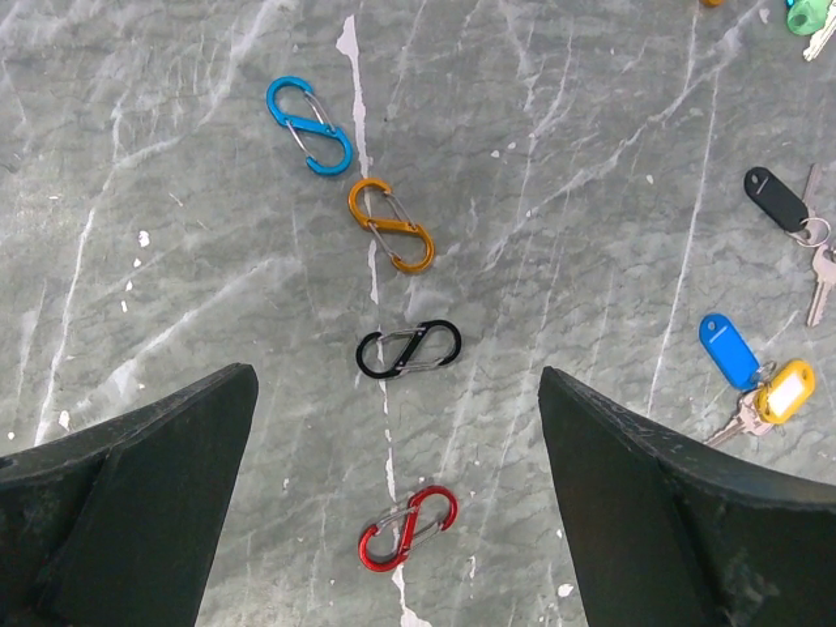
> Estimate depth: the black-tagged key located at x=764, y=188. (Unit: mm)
The camera is 303mm from the black-tagged key located at x=764, y=188.
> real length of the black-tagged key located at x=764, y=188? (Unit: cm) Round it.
It's about 5cm long.
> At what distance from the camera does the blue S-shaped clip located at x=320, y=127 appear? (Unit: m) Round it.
I'd say 0.24m.
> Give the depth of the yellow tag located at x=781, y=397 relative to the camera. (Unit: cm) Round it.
Depth: 29cm.
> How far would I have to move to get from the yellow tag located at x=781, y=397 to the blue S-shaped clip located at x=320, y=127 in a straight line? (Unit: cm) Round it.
Close to 29cm.
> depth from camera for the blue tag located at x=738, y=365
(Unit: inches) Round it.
The blue tag located at x=738, y=365 sits about 11in away.
